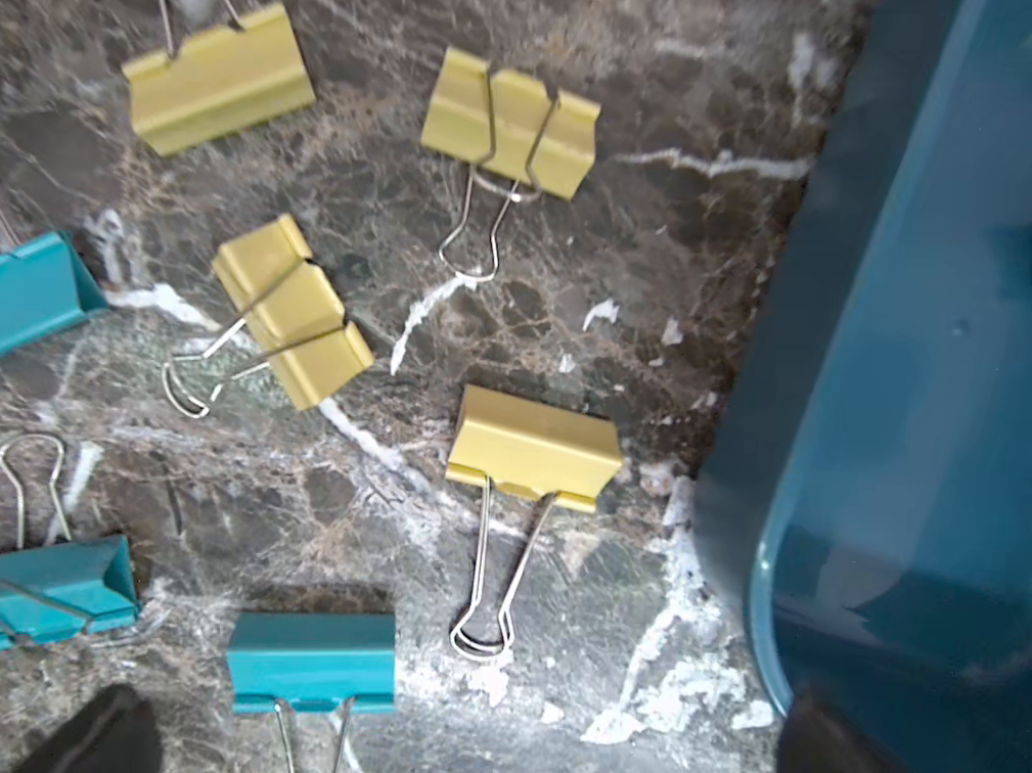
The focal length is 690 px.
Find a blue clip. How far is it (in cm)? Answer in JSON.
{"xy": [48, 593], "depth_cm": 19.6}
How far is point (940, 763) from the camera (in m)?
0.19
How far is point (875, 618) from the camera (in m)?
0.24
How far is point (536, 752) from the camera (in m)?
0.23
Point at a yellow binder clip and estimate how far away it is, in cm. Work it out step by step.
Position in the image: (539, 452)
Endpoints: (482, 660), (548, 406)
Span in the image = sqrt((548 - 482)**2 + (660 - 406)**2) = 262 px
True span ~ 8.3 cm
Depth = focal length * true span / span in the image = 690 * 8.3 / 262 = 21.9 cm
